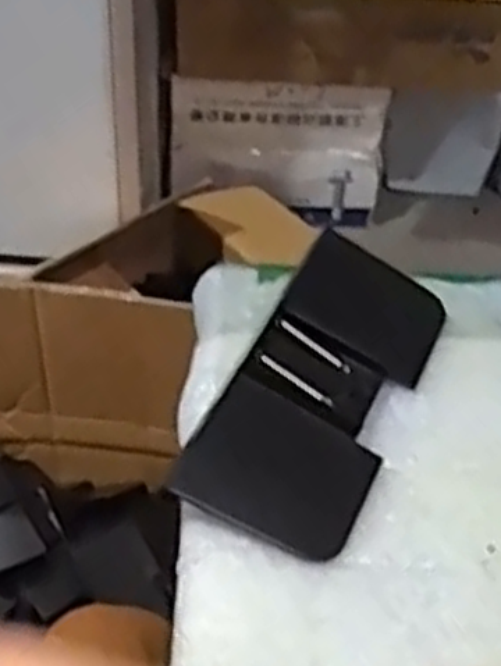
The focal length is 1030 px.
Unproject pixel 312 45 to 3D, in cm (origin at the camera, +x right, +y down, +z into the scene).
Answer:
(9.0, -41.6, 146.0)

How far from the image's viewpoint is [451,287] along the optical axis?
516 millimetres

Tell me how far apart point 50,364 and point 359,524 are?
70.5 centimetres

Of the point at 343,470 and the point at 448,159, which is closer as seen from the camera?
the point at 343,470

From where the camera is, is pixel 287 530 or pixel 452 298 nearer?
pixel 287 530

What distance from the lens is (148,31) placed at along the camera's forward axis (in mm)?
1417

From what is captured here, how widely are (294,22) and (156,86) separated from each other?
231 mm

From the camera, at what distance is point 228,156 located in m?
1.682

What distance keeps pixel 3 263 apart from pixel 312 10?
61.6cm

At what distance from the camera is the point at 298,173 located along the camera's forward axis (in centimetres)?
168.7

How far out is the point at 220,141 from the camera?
1.651 meters

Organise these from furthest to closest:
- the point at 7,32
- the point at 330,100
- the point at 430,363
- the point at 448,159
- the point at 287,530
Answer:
the point at 448,159, the point at 330,100, the point at 7,32, the point at 430,363, the point at 287,530

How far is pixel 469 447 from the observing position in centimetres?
45.1

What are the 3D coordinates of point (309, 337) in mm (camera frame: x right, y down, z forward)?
(26, 1, 465)

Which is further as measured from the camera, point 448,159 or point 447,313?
point 448,159

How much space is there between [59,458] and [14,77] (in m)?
0.580

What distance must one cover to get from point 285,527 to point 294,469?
0.96 inches

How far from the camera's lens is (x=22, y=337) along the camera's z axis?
1.040 m

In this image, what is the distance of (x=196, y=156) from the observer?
1.674 meters

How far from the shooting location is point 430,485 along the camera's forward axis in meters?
0.435

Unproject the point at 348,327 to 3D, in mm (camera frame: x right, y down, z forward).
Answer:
(44, -3, 474)

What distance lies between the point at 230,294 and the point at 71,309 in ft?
1.700

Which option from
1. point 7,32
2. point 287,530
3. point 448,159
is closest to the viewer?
point 287,530
